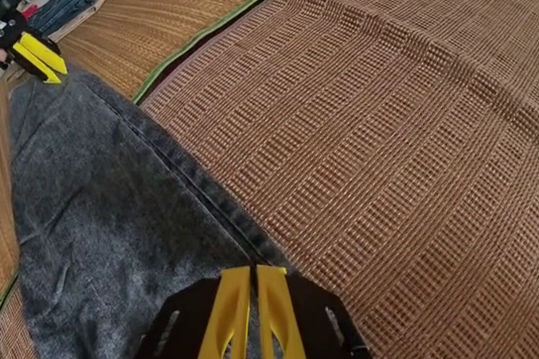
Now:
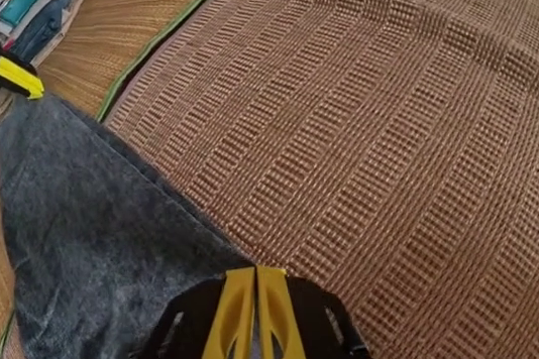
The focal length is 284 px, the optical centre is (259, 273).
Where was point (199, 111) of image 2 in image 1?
[245, 111]
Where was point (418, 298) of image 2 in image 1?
[426, 301]
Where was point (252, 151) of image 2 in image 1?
[295, 157]
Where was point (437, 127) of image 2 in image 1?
[454, 162]
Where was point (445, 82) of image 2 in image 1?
[465, 124]
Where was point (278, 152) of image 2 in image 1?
[318, 162]
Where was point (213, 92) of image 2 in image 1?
[260, 96]
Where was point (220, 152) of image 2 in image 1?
[264, 153]
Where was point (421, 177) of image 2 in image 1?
[437, 203]
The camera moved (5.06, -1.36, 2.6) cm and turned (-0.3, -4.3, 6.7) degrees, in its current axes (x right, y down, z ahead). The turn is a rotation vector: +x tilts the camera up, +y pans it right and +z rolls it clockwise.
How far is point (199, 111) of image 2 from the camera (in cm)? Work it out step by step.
Match in image 1: (245, 111)
Lens distortion: too large to triangulate
Depth ≈ 28.2 cm
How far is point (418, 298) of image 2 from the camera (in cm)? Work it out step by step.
Match in image 1: (426, 301)
Lens distortion: too large to triangulate
Depth ≈ 18.8 cm
